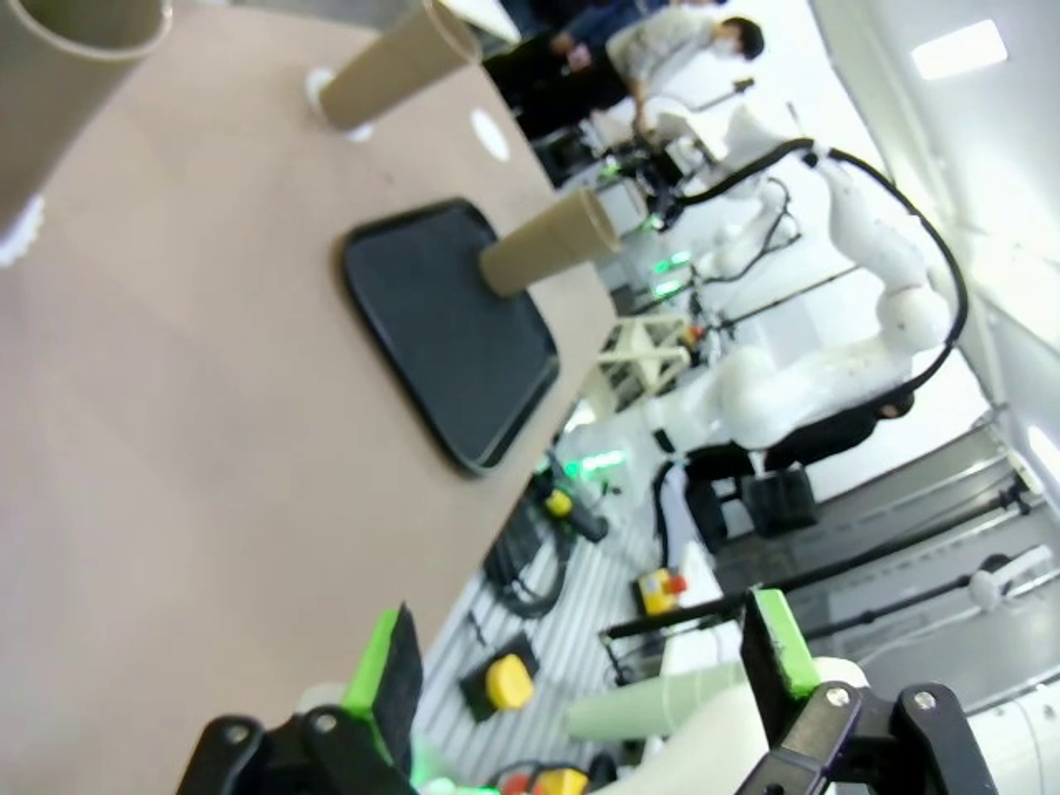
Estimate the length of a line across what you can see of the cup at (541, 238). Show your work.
True size ≈ 7.1 cm
Edges: (532, 219), (558, 272)
Apparent size = √((558 − 532)² + (272 − 219)²) = 59 px
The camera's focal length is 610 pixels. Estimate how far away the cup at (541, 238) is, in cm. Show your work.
Distance from the camera = focal length × true size / apparent size = 610 × 7.1 / 59 = 73.4 cm
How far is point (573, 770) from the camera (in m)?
0.64
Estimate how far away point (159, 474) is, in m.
0.30
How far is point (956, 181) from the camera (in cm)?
315.8
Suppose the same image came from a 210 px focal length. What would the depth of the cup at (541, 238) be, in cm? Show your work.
Distance from the camera = focal length × true size / apparent size = 210 × 7.1 / 59 = 25.3 cm
